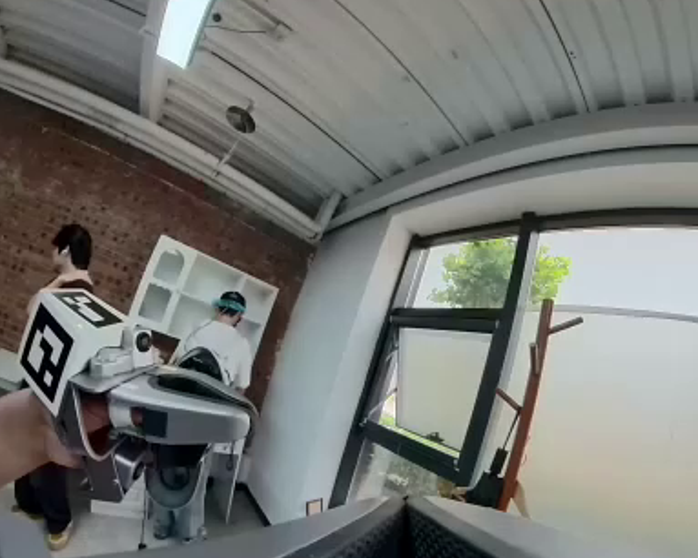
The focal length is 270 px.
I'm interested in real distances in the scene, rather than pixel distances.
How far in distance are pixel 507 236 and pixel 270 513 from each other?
268.8 cm

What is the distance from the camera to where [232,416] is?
197mm

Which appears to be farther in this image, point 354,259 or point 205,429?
point 354,259

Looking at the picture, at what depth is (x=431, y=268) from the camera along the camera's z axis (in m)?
2.13

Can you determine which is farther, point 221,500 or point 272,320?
point 272,320

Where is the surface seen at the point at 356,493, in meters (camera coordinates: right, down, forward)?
(-0.014, 1.505, 1.607)

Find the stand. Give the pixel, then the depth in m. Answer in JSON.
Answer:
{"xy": [531, 398], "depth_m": 0.535}

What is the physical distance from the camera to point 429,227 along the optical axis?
210.7 cm

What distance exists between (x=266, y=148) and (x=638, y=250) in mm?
2677

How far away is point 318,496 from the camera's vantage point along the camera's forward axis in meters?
1.55

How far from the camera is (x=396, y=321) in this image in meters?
1.95

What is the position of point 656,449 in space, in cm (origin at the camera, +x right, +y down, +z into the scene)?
(119.3, 59.1, 51.9)

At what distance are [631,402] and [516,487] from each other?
31.87 inches

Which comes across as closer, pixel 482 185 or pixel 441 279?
pixel 482 185

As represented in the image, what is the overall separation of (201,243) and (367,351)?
1.71 metres

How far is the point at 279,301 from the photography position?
276.6 centimetres

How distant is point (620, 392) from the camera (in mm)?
754

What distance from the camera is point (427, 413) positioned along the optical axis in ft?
5.29
